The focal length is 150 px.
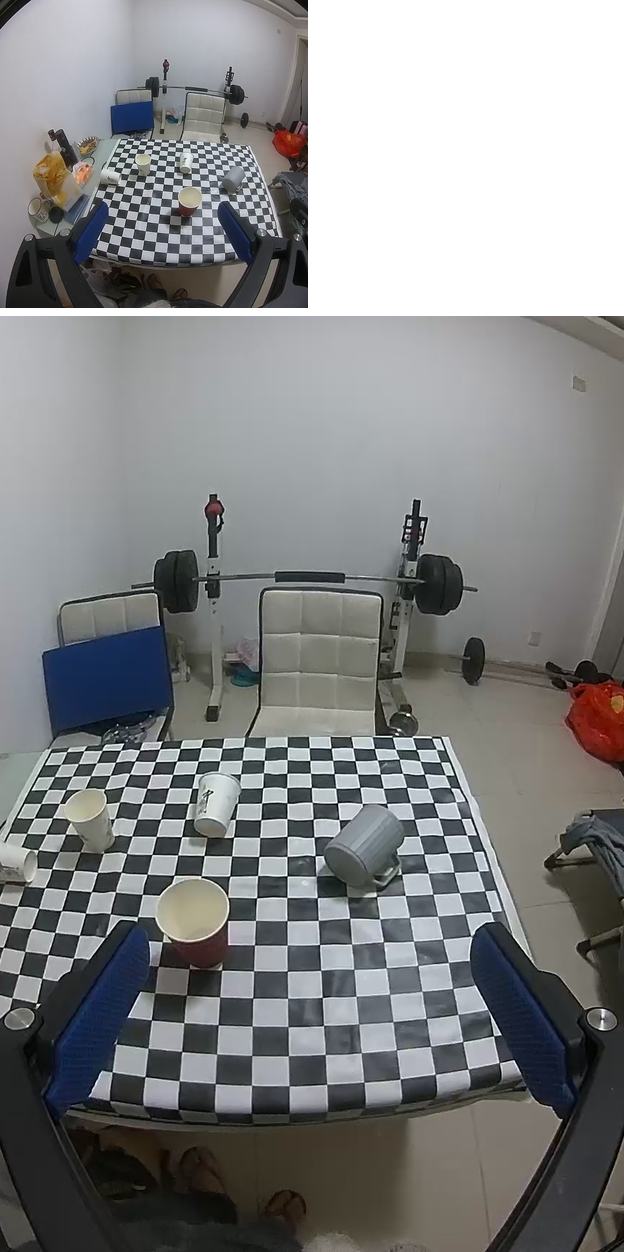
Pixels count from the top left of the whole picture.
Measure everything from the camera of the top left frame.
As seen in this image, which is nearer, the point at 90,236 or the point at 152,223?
the point at 90,236

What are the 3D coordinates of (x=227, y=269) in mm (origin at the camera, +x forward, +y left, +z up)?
(809, -595, -950)

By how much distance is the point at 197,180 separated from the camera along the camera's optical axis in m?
0.672

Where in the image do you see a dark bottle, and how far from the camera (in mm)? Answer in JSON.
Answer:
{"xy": [65, 147], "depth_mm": 636}

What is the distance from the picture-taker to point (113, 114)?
144.2cm

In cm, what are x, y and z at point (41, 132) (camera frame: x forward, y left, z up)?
(57.3, 57.4, 11.5)

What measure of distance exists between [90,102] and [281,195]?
7.471 feet

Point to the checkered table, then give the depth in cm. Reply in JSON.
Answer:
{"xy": [157, 232], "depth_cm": 49.4}

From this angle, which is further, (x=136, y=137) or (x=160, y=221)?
(x=136, y=137)

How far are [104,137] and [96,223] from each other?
134.1 cm

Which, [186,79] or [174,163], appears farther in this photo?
[186,79]

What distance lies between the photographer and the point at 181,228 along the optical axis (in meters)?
0.501

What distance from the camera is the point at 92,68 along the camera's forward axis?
3.080ft

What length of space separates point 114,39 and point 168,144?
4.296 ft

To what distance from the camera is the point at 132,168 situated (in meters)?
0.747

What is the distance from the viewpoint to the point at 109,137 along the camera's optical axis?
1464 mm

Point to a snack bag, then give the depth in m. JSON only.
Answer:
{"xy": [52, 180], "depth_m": 0.458}

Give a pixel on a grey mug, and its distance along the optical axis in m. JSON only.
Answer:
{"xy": [233, 178], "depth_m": 0.571}

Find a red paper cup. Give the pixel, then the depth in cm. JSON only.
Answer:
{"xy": [189, 200], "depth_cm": 48.5}

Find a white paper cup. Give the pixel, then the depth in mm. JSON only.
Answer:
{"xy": [110, 177], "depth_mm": 640}

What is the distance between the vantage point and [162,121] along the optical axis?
2.450 m

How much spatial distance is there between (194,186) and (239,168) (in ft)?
0.774

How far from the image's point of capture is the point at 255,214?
0.496 metres
